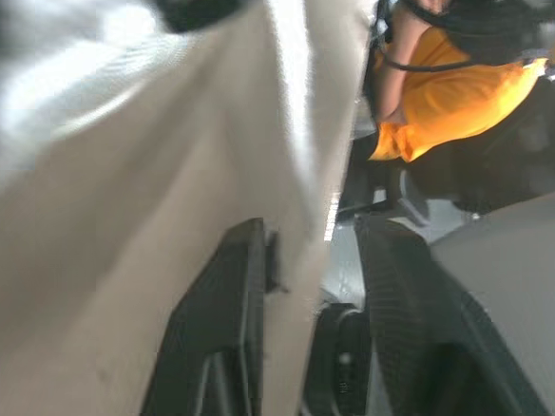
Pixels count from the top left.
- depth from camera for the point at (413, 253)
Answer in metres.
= 0.074
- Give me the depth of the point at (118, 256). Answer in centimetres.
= 8.6
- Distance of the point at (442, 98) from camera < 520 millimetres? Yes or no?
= No
